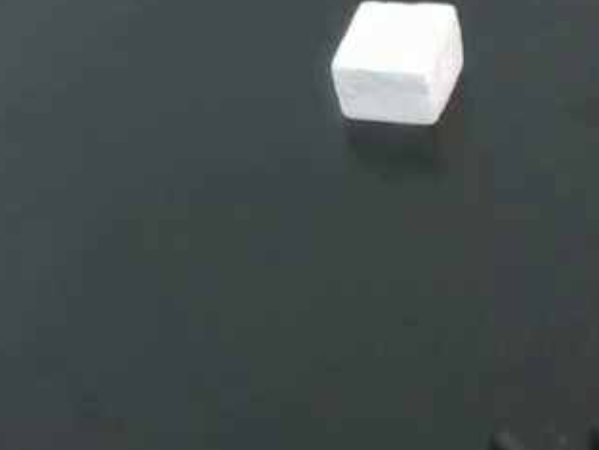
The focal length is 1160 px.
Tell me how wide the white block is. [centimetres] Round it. approximately 5 cm
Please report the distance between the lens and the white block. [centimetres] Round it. approximately 39 cm
